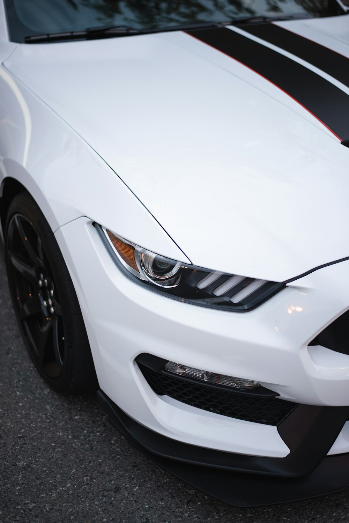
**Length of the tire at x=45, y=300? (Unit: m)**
0.632 meters or so.

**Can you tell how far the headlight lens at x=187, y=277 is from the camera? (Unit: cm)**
187.9 centimeters.

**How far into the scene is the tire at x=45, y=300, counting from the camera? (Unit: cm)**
That's 237.9 centimeters.

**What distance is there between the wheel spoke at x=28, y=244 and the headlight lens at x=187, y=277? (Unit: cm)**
Around 70.0 centimeters, point to point.

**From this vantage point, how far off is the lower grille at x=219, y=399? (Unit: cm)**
Somewhere near 196.6 centimeters.

